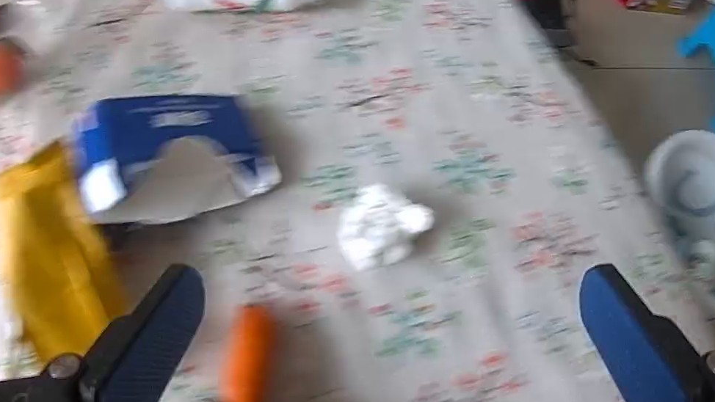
How wide is the white tissue seen at (x=379, y=223), so I know how far to open the claw?
Answer:
1.6 inches
How far are the yellow snack wrapper seen at (x=66, y=292) and the torn blue carton seen at (x=155, y=160) from each other?
Answer:
3.3 inches
which is nearer, the yellow snack wrapper or the white tissue seen at (x=379, y=223)
Answer:
The yellow snack wrapper
Report the depth value at the torn blue carton.
Answer:
8.2 inches
